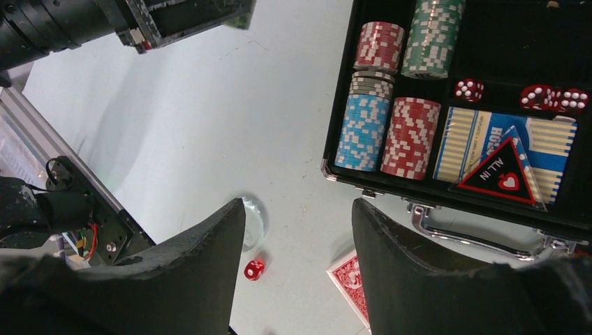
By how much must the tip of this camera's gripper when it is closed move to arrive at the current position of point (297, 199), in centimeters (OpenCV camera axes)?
(-0.1, 1.9, 19.7)

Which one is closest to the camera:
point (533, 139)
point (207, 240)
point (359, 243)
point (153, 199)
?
point (207, 240)

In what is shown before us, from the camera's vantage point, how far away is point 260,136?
0.362 meters

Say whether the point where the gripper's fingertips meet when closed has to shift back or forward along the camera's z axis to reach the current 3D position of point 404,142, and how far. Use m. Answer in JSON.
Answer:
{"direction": "forward", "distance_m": 0.107}

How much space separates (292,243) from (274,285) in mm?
59

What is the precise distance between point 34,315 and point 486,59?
0.324 m

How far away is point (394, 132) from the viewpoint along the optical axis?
0.263m

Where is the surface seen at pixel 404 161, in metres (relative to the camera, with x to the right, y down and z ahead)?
(0.091, -0.005, 0.257)

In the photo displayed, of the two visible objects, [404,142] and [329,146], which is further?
[329,146]

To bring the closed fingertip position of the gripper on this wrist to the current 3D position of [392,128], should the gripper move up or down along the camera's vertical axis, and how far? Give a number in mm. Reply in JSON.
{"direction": "up", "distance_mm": 53}

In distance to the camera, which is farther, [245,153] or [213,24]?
[245,153]

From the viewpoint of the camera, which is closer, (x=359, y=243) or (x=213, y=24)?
(x=359, y=243)

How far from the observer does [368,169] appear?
27.5 centimetres

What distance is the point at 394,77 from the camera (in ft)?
0.904

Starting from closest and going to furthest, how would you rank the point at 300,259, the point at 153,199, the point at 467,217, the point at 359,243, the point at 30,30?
the point at 359,243, the point at 30,30, the point at 467,217, the point at 300,259, the point at 153,199

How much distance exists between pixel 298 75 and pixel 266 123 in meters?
0.068

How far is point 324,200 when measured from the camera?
1.099 feet

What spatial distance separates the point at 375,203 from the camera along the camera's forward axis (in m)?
0.314

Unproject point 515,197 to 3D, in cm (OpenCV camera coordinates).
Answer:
(17.3, 2.4, 23.8)

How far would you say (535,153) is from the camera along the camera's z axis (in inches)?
9.32

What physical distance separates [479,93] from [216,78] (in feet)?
0.968

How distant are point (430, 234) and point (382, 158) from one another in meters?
0.088

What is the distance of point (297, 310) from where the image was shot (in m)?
0.350

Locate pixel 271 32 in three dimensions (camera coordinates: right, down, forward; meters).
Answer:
(-0.032, -0.160, 0.353)

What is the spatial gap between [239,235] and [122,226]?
1.297 ft

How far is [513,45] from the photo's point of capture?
258 millimetres

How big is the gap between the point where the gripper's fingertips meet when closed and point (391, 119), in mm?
160
